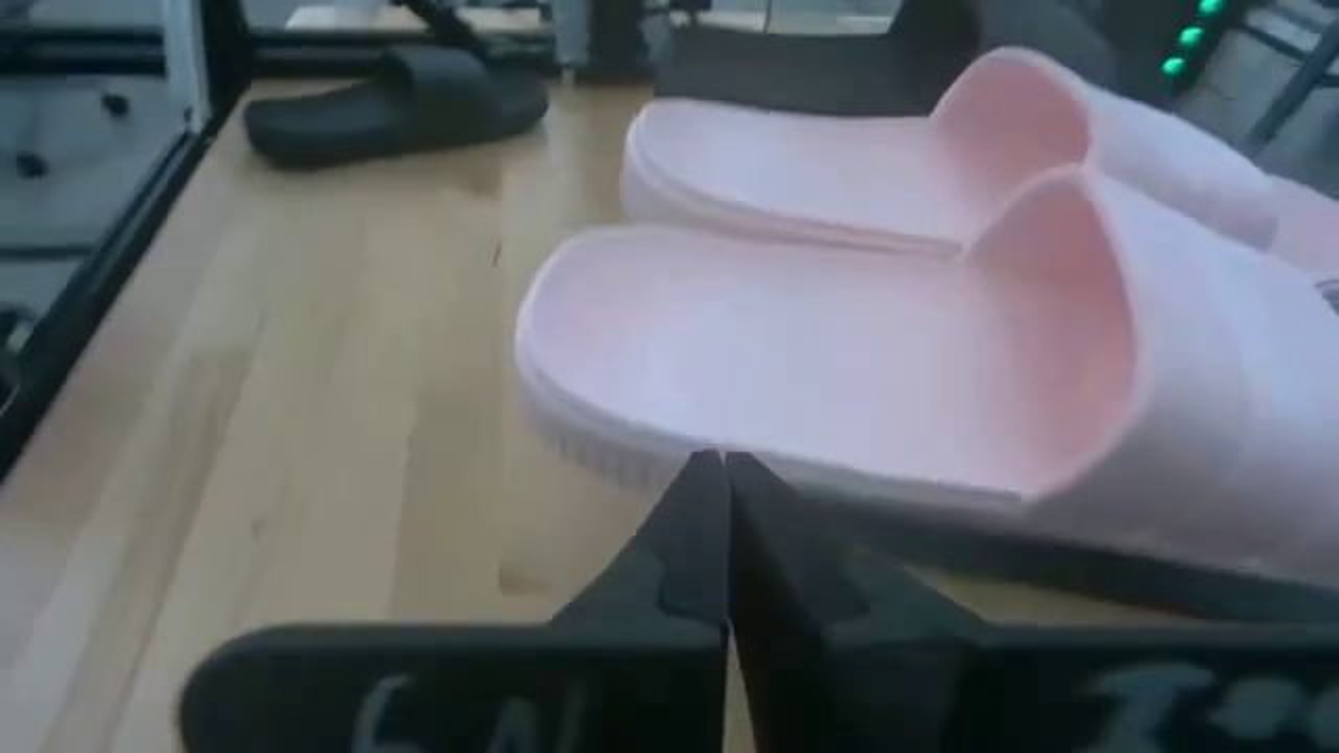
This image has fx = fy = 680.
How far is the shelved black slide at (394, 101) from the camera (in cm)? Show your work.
Actual size ≈ 23.1 cm
Edges: (245, 124), (539, 80)
Size in pixels = sqrt((539 - 245)^2 + (124 - 80)^2) = 297 px
Distance = focal length * actual size / size in pixels = 680 * 23.1 / 297 = 52.9 cm
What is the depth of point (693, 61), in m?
0.290
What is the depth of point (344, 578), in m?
0.303
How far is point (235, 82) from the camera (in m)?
0.602
